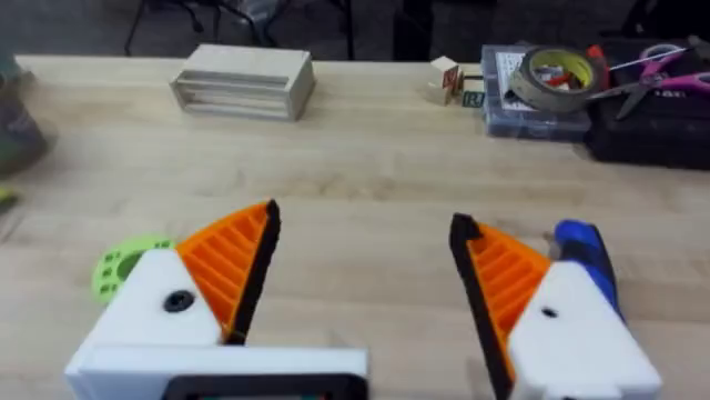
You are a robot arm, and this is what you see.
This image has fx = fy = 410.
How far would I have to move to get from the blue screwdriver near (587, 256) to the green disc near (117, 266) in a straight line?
18.7 inches.
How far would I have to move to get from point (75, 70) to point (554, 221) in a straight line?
31.6 inches.
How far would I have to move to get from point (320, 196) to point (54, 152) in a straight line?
15.4 inches.
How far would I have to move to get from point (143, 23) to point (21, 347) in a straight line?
113.2 inches.
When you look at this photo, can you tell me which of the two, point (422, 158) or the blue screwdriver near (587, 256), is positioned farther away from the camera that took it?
Point (422, 158).
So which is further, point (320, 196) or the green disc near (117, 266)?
Point (320, 196).
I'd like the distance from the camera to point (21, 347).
15.3 inches.
